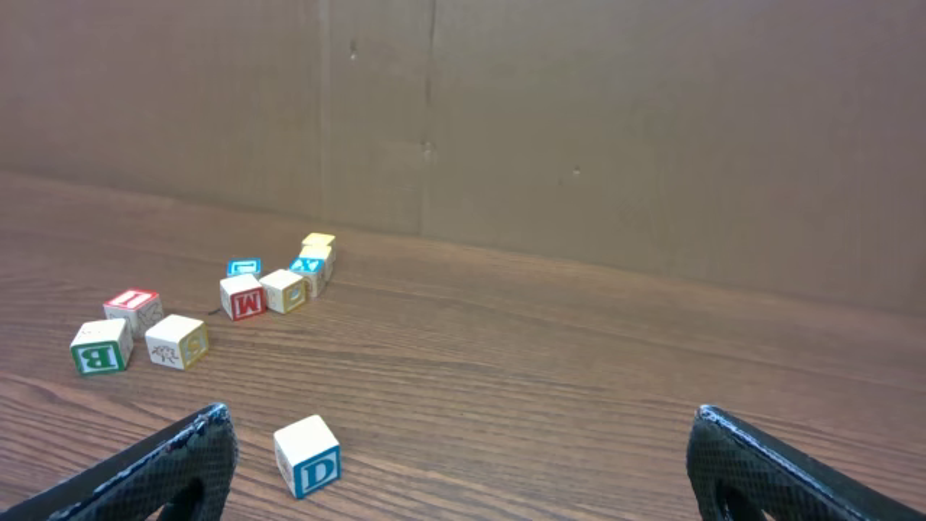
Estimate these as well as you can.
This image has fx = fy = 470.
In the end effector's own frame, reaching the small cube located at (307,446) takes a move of 9.1 centimetres to the left, 14.5 centimetres down and 13.4 centimetres forward.
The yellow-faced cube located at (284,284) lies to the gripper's left.
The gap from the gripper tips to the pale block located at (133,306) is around 40.2 centimetres.
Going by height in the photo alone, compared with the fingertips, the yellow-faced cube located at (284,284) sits higher.
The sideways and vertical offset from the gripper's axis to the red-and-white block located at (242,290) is 20.1 centimetres to the left and 13.3 centimetres down.
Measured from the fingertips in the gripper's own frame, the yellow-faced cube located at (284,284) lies 16.8 centimetres to the left, 13.5 centimetres down and 32.1 centimetres forward.
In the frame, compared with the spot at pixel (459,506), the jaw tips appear higher.
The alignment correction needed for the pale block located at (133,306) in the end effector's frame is 27.5 centimetres to the left and 12.7 centimetres down.
